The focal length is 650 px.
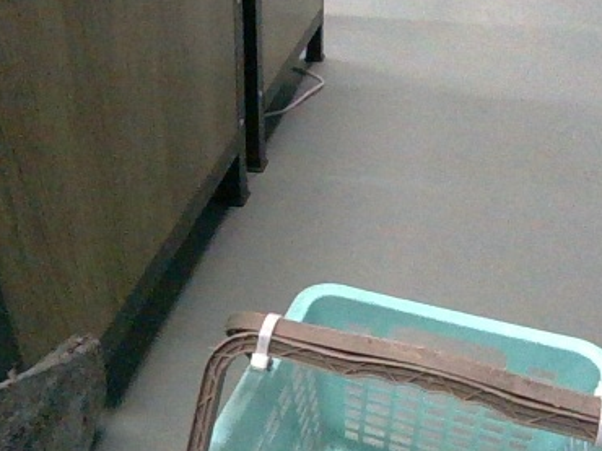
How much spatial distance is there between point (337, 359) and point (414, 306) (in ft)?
0.697

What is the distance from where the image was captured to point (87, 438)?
9.6 cm

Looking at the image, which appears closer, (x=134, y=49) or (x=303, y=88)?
(x=134, y=49)

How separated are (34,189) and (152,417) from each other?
1.008ft

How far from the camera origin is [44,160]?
1.660 ft

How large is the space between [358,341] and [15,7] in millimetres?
326

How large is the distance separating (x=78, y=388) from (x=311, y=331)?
1.054ft

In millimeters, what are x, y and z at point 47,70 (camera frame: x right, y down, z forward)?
(-194, -119, 494)

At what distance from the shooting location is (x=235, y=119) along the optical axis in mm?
1035

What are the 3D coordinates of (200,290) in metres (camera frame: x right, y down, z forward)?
(-0.135, 0.088, 0.880)

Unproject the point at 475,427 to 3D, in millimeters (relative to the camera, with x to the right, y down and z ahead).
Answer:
(162, 187, 603)

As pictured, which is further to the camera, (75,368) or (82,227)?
(82,227)

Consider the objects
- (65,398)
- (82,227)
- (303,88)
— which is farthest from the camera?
(303,88)

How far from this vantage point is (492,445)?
60.8cm

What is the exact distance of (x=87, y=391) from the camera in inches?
3.76

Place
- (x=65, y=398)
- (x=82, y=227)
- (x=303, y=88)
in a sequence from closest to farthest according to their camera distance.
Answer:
(x=65, y=398) → (x=82, y=227) → (x=303, y=88)

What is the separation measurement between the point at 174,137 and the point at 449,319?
394mm

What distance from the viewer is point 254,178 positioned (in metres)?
1.161

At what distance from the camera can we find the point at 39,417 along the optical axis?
83mm

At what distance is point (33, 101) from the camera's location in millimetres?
479

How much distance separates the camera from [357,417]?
0.646 metres

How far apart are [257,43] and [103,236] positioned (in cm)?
55.2

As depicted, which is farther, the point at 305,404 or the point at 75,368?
the point at 305,404
